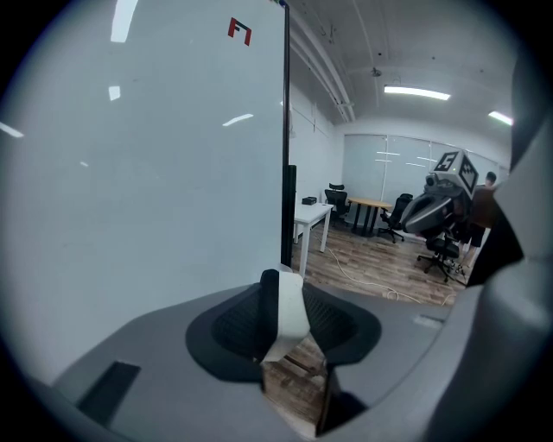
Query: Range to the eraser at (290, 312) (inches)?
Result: about 3.4 in
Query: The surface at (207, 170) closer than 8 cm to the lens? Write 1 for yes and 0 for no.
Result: 0
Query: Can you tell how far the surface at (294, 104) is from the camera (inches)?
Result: about 62.3 in
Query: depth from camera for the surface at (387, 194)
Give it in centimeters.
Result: about 269.1 cm
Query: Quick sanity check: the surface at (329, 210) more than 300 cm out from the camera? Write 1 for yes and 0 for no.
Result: 0
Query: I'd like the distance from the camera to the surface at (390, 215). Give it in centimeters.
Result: about 231.3 cm
